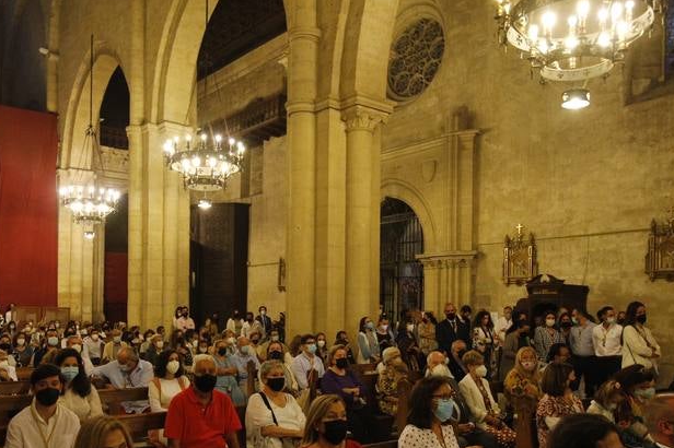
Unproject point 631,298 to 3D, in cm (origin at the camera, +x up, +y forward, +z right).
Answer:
(-143, 1217, 533)

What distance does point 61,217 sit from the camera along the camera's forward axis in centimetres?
1945

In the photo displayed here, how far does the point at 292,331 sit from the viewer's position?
33.0 feet

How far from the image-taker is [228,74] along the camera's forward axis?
23116 mm

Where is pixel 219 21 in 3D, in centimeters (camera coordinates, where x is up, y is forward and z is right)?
(589, 2045, -356)

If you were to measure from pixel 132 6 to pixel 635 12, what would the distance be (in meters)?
11.3

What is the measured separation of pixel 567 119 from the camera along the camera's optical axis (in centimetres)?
1365

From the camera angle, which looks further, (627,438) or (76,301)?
(76,301)

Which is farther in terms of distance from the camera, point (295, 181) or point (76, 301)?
point (76, 301)

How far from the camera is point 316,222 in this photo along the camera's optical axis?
33.0 ft

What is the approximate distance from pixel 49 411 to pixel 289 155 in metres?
6.87

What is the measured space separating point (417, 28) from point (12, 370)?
1328cm

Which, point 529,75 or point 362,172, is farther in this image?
point 529,75

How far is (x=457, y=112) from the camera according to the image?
1551 centimetres

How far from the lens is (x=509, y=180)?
1453cm

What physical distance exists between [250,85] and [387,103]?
12.7 meters

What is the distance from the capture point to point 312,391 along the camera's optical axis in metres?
6.96

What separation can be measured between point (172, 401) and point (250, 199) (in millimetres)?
17429

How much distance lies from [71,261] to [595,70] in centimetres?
1572

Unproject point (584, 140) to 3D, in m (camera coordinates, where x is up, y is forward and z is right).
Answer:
(1.53, 13.36, 4.76)

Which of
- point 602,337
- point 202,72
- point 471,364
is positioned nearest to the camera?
point 471,364

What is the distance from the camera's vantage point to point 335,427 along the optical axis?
3277 millimetres

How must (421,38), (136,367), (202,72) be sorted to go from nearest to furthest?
(136,367)
(421,38)
(202,72)
